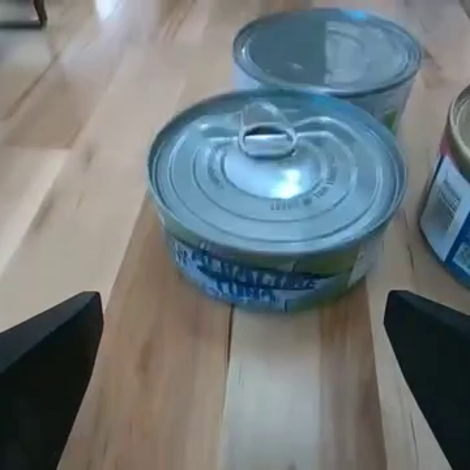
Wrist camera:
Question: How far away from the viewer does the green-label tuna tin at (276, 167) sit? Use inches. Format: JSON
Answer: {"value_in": 5.3}

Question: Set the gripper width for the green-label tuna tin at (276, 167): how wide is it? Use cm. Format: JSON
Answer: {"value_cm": 7.4}

